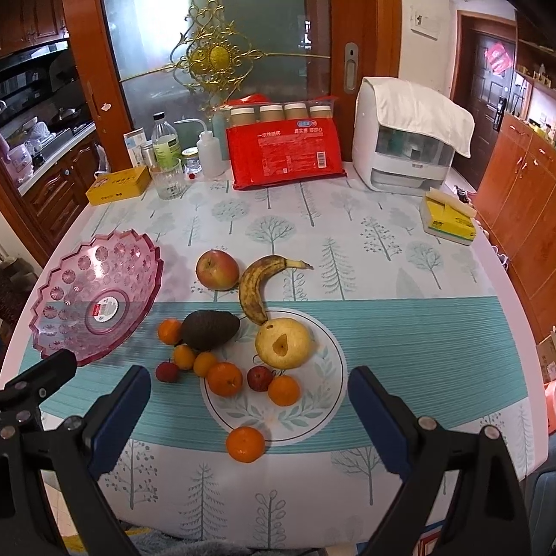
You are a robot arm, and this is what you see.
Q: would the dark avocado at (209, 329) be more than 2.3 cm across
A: Yes
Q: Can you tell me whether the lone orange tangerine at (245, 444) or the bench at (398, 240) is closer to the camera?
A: The lone orange tangerine
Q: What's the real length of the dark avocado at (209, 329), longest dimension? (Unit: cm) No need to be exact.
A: ~8 cm
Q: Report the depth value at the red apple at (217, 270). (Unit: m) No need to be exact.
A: ~0.39 m
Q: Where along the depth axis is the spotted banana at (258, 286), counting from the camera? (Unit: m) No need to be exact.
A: ~0.40 m
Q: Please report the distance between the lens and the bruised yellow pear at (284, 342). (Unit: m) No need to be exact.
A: ~0.32 m
